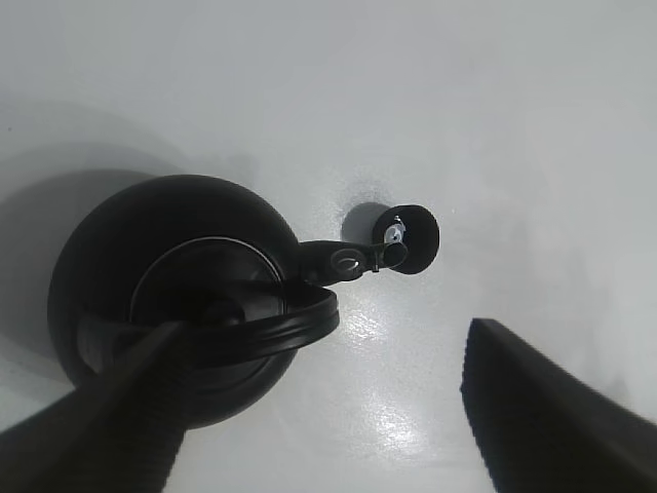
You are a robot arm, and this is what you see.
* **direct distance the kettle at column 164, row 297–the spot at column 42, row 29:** 17.4 centimetres
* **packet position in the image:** Not in frame
